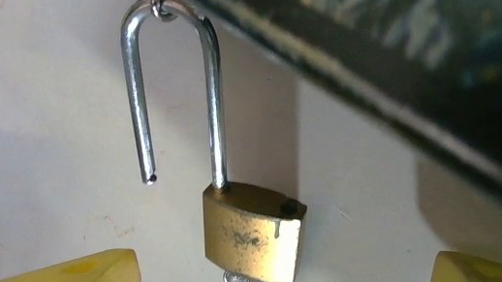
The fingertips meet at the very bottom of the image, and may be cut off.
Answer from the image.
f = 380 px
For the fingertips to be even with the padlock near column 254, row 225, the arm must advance 12mm.
